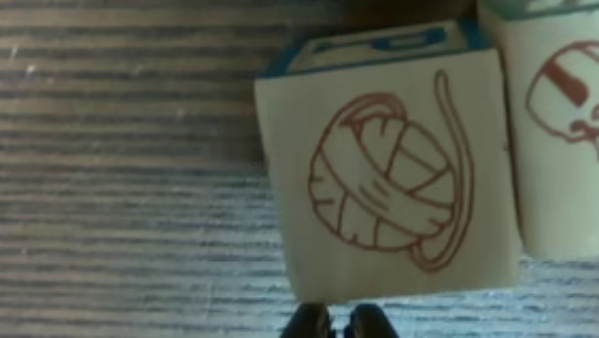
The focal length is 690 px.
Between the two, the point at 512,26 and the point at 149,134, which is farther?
the point at 149,134

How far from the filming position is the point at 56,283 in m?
0.132

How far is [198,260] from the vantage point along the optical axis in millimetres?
126

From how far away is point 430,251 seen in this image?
0.083 metres

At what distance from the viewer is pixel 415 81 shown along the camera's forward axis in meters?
0.078

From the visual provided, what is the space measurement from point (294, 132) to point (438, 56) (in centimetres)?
1.9

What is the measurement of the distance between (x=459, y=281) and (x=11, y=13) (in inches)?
3.30

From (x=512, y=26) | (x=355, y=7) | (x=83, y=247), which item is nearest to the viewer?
(x=512, y=26)

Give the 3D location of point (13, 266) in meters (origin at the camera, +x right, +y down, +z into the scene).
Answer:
(-0.052, 0.018, 0.132)

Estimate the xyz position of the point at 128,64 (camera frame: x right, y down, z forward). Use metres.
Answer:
(-0.028, -0.017, 0.115)

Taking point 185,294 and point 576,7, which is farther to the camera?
point 185,294

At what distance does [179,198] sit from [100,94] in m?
0.022

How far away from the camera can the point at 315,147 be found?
8.2 cm

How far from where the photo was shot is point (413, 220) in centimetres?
8.3

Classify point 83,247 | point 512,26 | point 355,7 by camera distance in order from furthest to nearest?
point 83,247 > point 355,7 > point 512,26

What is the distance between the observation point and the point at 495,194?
8.1cm

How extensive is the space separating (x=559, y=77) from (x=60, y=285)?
0.318 feet

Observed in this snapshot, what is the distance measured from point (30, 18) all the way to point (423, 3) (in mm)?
65

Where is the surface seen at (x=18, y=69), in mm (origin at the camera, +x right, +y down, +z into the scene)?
(-48, -17, 118)

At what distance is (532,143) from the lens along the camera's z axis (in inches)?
3.11

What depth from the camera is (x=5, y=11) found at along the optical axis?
115mm

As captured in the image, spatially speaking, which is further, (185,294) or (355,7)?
(185,294)

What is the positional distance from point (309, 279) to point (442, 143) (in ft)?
0.078
